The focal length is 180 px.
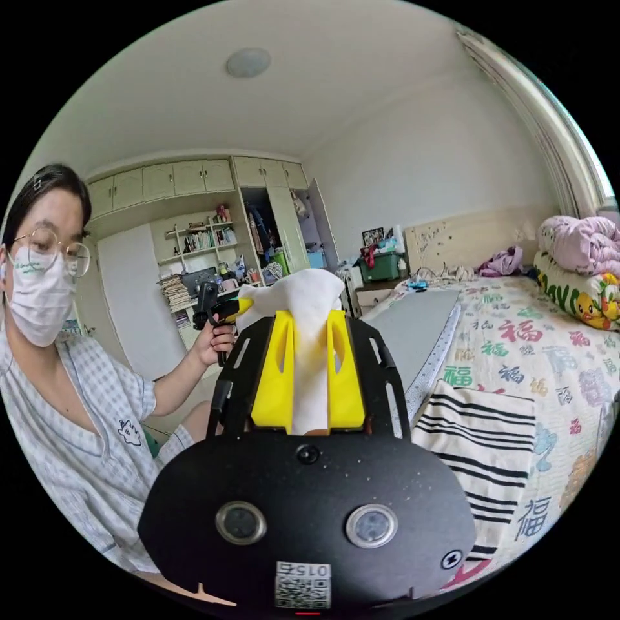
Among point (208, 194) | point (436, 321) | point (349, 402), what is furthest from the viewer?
point (208, 194)

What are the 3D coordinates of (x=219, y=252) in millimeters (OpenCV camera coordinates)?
(-1490, -1023, 2682)

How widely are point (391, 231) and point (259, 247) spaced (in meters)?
1.87

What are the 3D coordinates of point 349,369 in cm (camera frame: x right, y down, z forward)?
(1.7, 2.4, 7.7)

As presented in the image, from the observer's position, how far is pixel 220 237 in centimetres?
259.4

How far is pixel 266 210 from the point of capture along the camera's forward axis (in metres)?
2.68

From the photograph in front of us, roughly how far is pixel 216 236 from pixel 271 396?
10.410 feet

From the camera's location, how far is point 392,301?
1.50 metres

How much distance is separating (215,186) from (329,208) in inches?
73.28

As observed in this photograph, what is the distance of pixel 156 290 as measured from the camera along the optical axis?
2.11m

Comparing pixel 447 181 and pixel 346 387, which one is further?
pixel 447 181

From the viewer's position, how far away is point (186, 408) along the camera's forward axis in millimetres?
1574

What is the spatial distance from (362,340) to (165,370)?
3187 mm

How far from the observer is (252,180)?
2265mm

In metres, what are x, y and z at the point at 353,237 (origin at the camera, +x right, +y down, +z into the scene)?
(0.686, -1.225, 2.698)

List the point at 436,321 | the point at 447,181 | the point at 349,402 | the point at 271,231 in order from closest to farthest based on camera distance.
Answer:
the point at 349,402, the point at 436,321, the point at 447,181, the point at 271,231

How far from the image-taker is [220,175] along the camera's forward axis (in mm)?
2050

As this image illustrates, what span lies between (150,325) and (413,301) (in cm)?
326.8

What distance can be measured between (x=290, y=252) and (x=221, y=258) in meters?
1.16

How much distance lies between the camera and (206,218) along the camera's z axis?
2486 millimetres

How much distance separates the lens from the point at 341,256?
2958mm

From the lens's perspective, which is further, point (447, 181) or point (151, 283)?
point (151, 283)

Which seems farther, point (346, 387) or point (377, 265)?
point (377, 265)
